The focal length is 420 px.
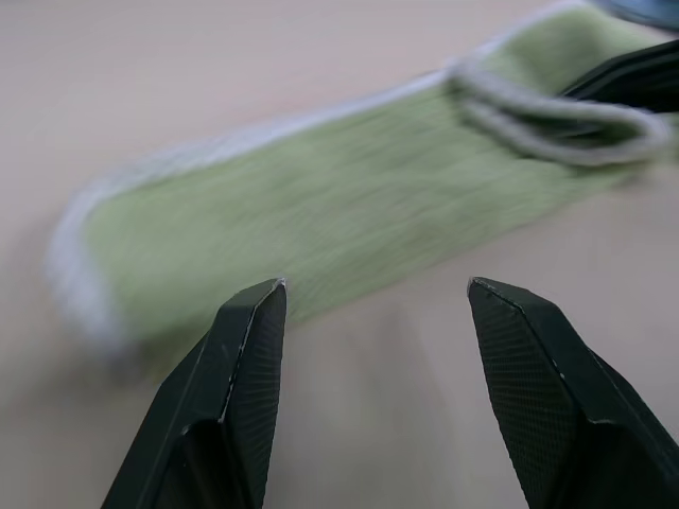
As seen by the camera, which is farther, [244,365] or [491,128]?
[491,128]

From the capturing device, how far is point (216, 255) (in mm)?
146

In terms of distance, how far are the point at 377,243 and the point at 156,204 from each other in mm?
86

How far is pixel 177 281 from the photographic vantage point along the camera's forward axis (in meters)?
0.136

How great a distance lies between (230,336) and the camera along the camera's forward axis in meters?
0.070

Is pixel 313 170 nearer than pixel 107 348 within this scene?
No

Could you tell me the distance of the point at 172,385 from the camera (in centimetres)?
6.4

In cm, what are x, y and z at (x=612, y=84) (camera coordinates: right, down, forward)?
(13.1, -8.3, 19.9)

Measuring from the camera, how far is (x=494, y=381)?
0.282ft

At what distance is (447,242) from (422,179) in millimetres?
35

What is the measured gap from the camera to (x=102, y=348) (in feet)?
0.397

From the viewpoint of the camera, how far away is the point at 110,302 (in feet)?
0.427

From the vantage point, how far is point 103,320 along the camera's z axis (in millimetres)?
126

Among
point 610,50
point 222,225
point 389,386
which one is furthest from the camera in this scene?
point 610,50

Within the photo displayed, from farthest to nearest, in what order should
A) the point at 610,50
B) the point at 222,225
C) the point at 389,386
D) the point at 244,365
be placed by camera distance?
the point at 610,50 > the point at 222,225 > the point at 389,386 > the point at 244,365

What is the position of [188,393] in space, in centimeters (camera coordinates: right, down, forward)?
(-2.3, 2.1, 6.2)

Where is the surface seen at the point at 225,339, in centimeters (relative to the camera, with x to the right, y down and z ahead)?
(-1.9, 1.4, 7.0)

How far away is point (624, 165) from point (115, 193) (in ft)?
0.733

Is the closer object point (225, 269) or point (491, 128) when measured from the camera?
point (225, 269)

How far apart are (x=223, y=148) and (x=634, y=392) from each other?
6.69 inches

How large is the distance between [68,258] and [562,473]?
5.98 inches

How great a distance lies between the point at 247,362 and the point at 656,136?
0.208m

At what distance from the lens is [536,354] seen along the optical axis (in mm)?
69
